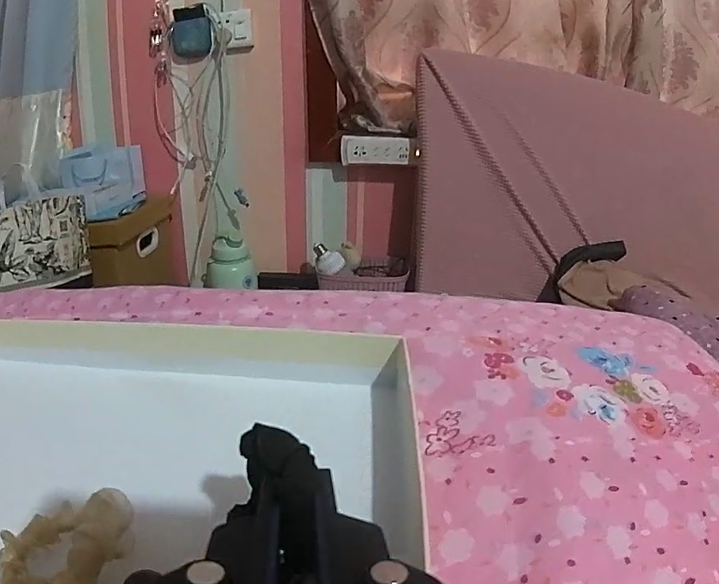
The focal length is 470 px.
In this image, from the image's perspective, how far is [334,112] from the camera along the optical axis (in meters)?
0.95

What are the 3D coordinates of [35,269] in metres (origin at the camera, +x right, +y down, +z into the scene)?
(-0.501, -0.053, 0.605)

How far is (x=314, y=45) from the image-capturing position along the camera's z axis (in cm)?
88.4

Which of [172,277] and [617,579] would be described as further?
[172,277]

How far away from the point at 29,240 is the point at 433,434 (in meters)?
0.68

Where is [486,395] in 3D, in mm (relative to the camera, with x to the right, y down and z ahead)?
(73, 56, 253)

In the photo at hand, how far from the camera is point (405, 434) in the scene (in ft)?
0.65

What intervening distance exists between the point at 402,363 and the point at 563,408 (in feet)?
0.32

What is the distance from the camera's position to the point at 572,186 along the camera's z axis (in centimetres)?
90.9

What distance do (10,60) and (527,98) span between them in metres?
1.04

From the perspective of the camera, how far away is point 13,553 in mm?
114

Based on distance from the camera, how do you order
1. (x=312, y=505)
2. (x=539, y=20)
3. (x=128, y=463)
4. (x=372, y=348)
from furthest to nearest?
(x=539, y=20) > (x=372, y=348) > (x=128, y=463) > (x=312, y=505)

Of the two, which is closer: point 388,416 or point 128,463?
point 128,463

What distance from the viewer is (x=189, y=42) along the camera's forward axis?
33.44 inches

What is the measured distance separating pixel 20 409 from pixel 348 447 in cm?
19.8

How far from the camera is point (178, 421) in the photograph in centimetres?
22.8

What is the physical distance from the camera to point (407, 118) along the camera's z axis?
0.96 metres

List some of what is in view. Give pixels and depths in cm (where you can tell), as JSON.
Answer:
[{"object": "black ruffled band", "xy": [276, 449]}, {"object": "cream bead bracelet", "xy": [74, 539]}, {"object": "pink headboard", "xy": [633, 192], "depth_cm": 92.0}, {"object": "pink flowered sheet", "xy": [633, 510], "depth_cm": 17.6}, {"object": "tray", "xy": [171, 334], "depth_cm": 25.9}]
